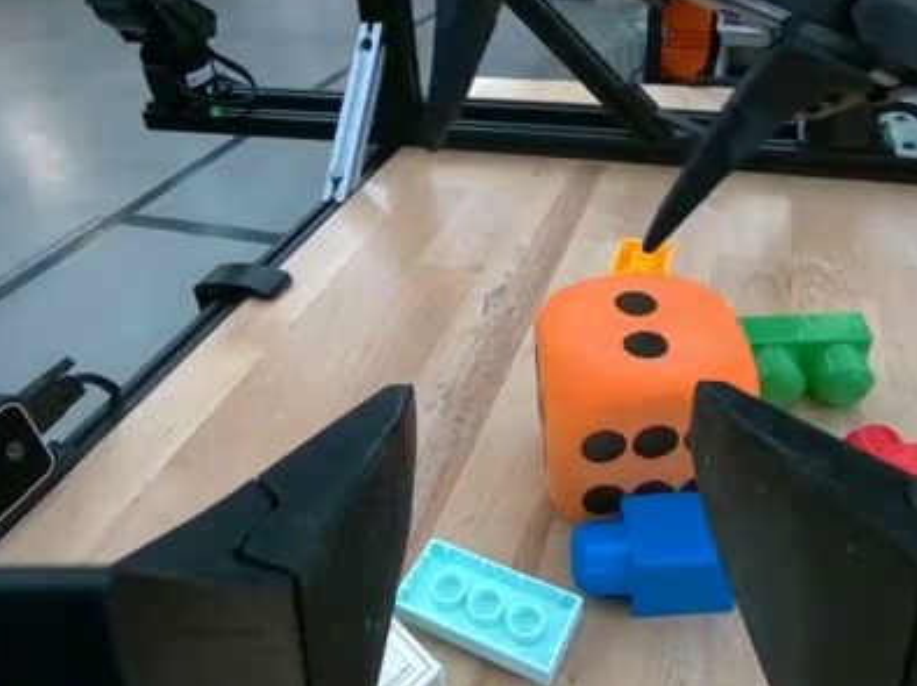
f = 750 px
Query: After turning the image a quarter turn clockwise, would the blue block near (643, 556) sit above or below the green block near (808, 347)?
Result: Above
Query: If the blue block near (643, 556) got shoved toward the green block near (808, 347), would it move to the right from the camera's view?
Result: Yes
